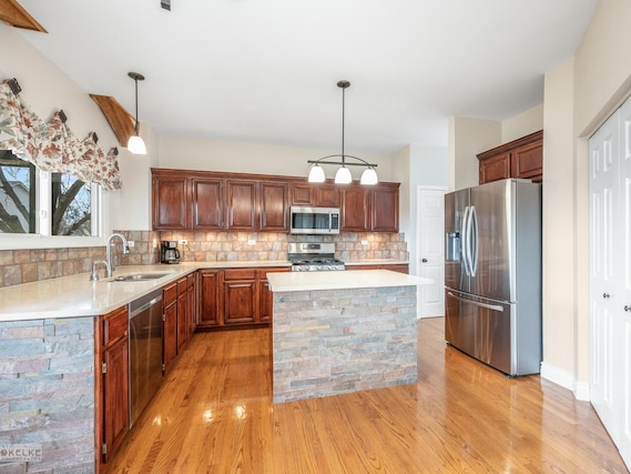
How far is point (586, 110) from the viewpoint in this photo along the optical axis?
213 cm

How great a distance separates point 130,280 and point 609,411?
381 centimetres

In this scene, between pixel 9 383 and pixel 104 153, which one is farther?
pixel 104 153

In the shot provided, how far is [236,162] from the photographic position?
15.7 ft

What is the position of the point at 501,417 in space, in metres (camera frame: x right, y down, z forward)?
(1.31, 1.27, 2.08)

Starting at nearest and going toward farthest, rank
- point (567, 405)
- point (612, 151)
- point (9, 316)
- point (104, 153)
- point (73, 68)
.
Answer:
point (9, 316), point (612, 151), point (567, 405), point (73, 68), point (104, 153)

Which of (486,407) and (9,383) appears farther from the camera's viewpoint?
(486,407)

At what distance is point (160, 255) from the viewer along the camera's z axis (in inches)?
176

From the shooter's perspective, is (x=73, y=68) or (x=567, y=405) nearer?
(x=567, y=405)

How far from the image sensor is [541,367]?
2683mm

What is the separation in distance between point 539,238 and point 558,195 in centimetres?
42

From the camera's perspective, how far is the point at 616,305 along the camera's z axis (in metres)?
1.78

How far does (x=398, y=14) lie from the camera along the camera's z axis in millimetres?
1986

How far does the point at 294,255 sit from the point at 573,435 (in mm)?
3704

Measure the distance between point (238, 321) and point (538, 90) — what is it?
4398 millimetres

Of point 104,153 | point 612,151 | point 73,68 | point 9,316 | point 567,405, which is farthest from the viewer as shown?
point 104,153

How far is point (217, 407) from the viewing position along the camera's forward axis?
230 centimetres

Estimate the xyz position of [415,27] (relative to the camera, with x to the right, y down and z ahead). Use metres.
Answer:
(0.70, -1.46, 2.09)

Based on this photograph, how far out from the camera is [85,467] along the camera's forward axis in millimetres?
1593

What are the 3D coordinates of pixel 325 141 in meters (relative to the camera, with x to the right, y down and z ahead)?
(0.16, -1.46, 4.67)

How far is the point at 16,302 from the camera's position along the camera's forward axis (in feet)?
5.81

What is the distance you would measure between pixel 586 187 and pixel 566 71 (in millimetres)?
1036

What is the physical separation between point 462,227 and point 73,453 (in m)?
3.39
